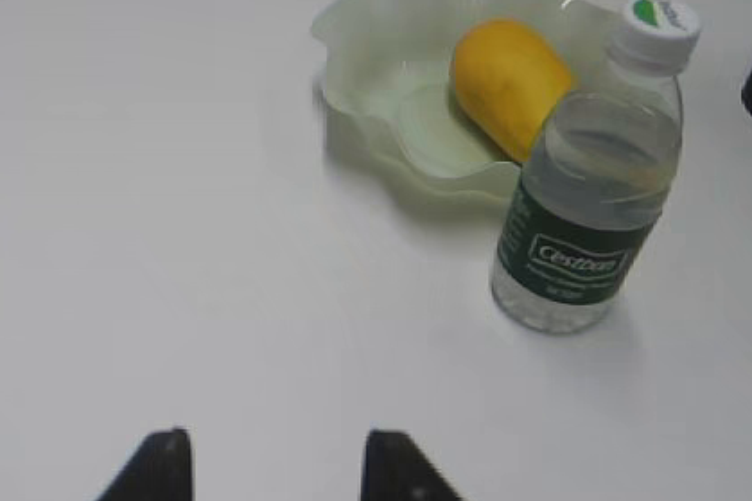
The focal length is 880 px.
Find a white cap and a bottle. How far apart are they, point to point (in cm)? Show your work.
White cap: at (655, 29), depth ≈ 34.0 cm
Bottle: at (600, 169), depth ≈ 37.9 cm
Offset in the image plane ≈ 5.0 cm
Depth offset = 37.9 - 34.0 = 3.9 cm
Distance = √(offset in the image plane² + depth offset²) = √(5.0² + 3.9²) = 6.3 cm
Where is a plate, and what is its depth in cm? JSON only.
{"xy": [392, 31], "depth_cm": 58.5}
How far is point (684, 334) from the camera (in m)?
0.455
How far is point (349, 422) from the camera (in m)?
0.411
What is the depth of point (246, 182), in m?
0.518
